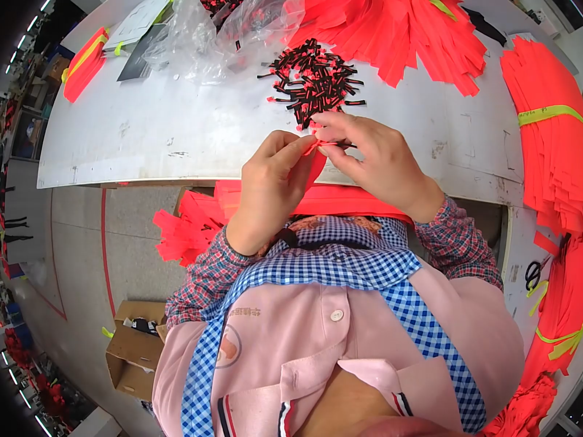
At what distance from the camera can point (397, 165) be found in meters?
0.19

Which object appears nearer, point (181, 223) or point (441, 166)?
point (441, 166)

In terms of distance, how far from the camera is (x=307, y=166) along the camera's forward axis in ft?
0.82

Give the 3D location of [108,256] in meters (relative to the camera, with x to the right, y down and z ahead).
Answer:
(-1.443, 0.285, 1.302)

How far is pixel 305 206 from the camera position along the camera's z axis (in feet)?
1.63

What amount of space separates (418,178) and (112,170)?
2.541ft

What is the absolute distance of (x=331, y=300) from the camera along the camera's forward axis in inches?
7.85

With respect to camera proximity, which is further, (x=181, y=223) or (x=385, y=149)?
(x=181, y=223)

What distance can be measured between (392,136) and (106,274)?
210.6 cm

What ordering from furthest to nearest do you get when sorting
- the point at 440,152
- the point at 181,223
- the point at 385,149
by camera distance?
the point at 181,223 → the point at 440,152 → the point at 385,149

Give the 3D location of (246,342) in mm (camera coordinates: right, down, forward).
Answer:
(-41, 108, 172)

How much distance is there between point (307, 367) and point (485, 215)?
1.37 metres

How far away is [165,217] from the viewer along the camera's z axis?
0.98m

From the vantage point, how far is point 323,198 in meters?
0.48

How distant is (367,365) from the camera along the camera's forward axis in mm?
114

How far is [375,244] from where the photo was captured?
1.217 feet

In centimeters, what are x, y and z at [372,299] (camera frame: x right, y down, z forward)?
(7.6, 7.7, 19.2)

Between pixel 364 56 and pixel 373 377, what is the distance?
62.1 centimetres

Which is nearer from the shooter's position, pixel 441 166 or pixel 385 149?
pixel 385 149

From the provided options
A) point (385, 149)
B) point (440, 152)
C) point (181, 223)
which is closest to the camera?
point (385, 149)

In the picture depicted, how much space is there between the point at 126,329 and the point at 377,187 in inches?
56.20

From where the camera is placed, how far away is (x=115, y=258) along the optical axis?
4.244 ft

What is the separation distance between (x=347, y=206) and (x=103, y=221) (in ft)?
6.19
